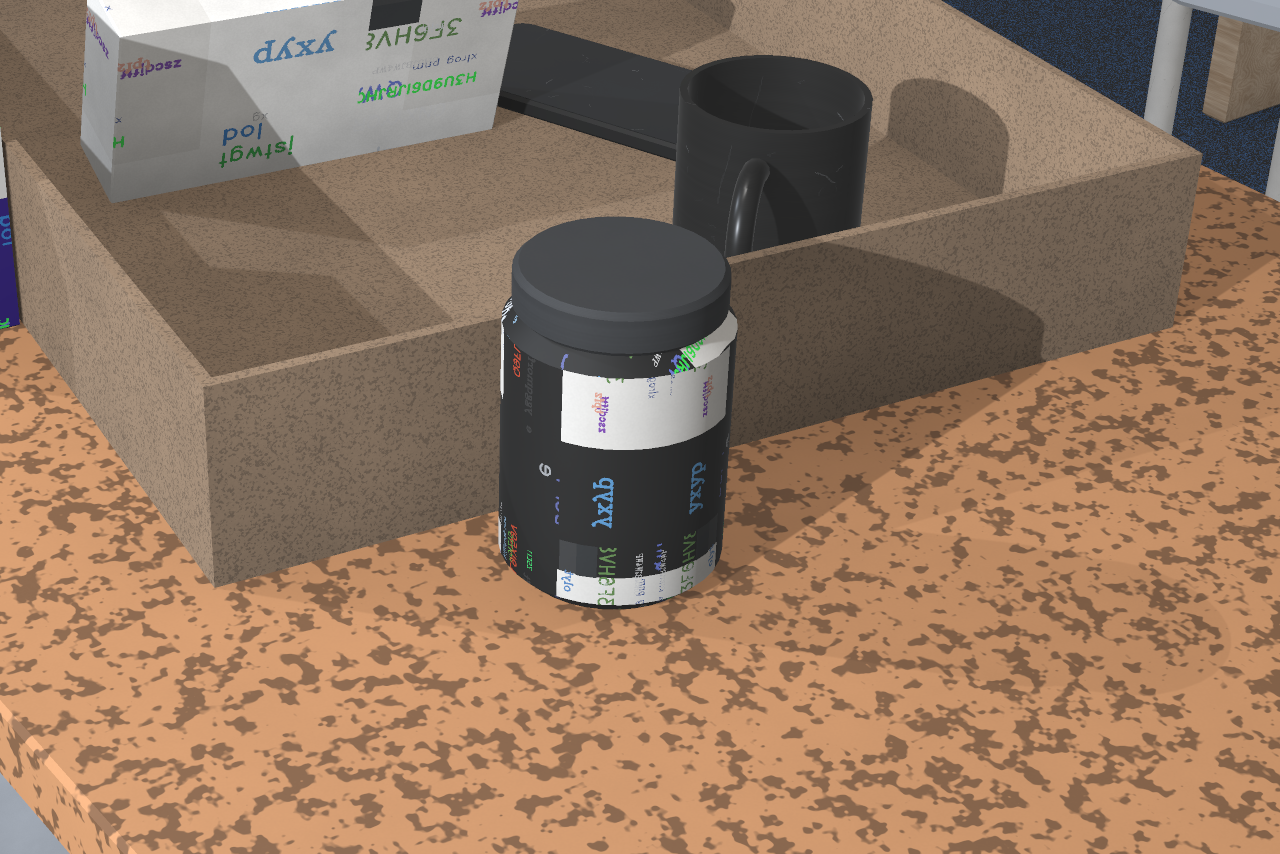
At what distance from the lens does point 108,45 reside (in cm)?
98.2

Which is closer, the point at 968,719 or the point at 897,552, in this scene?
the point at 968,719

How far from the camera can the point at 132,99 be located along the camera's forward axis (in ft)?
3.26

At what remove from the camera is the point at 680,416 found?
0.77 metres

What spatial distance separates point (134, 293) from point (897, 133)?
0.42 m

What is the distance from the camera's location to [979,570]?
832mm

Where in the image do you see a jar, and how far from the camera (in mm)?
(615, 411), 759 mm

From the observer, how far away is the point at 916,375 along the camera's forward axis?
3.028 feet

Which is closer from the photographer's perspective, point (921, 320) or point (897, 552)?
point (897, 552)

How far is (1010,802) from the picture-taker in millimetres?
730

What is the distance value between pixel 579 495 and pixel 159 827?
6.48 inches

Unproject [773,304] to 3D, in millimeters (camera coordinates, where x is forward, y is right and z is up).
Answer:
(870, 46, 43)

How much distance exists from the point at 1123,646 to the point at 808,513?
0.394 feet

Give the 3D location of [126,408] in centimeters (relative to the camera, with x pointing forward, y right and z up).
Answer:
(84.8, -17.4, 0.6)

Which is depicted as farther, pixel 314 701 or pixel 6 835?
pixel 6 835

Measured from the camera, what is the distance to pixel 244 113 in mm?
1028

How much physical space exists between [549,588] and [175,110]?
318 millimetres

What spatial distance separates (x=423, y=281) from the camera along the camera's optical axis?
98.4 cm
